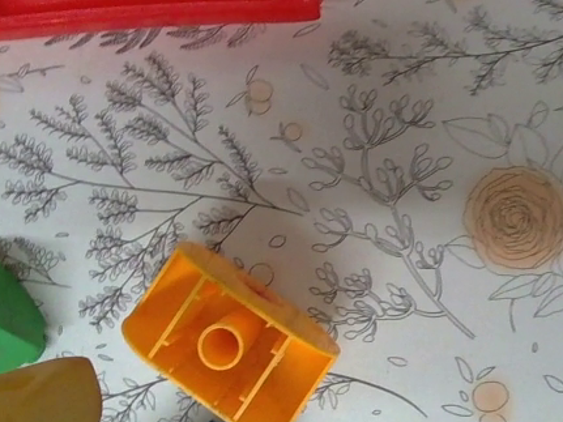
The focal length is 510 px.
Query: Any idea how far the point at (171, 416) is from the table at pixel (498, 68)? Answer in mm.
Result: approx. 178 millimetres
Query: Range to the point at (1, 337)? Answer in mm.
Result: approx. 180 millimetres
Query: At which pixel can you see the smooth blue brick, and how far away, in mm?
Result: The camera can't see the smooth blue brick from here.
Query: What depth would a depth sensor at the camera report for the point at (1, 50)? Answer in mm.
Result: approx. 209 millimetres
